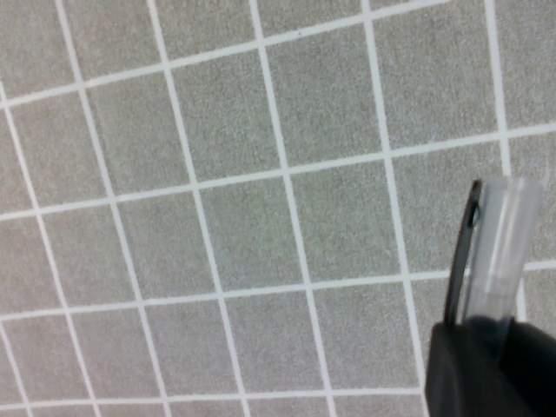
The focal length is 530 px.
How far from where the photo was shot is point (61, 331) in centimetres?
25.1

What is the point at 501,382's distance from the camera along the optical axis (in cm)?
9.0

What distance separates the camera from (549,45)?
17.2 centimetres

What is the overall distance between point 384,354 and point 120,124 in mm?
142

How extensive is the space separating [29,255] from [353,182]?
15.3cm

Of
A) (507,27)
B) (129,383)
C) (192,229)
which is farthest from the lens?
(129,383)

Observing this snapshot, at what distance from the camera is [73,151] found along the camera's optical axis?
22.5 centimetres

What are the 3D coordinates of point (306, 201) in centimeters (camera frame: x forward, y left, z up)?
(20.5, -1.2, 0.7)

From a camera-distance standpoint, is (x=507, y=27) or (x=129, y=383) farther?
(x=129, y=383)

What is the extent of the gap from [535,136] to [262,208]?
0.331 ft

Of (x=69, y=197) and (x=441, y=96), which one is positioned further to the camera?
(x=69, y=197)

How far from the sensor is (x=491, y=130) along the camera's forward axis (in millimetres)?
183

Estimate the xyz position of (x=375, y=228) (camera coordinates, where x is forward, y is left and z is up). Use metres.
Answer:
(0.201, -0.038, -0.003)

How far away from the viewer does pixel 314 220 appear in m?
0.207

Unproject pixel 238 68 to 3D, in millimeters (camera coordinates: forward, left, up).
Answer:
(199, 14, 57)

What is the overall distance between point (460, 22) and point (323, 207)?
0.260ft

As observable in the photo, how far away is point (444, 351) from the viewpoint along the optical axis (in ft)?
0.336

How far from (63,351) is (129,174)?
0.097 m

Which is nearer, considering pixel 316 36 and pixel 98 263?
pixel 316 36

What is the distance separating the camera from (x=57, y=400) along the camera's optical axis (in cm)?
26.3

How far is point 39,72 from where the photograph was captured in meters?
0.219

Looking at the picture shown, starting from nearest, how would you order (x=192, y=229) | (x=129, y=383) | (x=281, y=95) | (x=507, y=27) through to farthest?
(x=507, y=27) < (x=281, y=95) < (x=192, y=229) < (x=129, y=383)

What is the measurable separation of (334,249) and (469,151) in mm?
61
